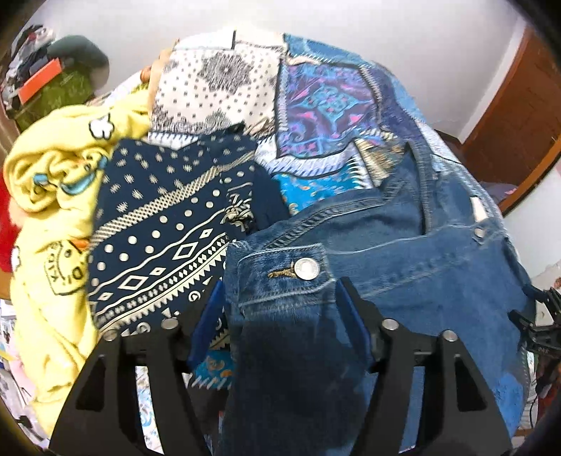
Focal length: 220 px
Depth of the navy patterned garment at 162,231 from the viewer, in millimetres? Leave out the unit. 187
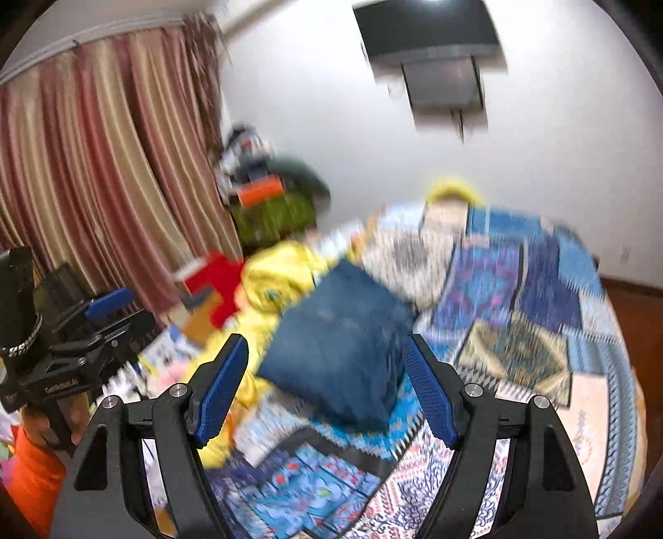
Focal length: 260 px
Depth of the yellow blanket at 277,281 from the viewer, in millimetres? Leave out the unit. 592
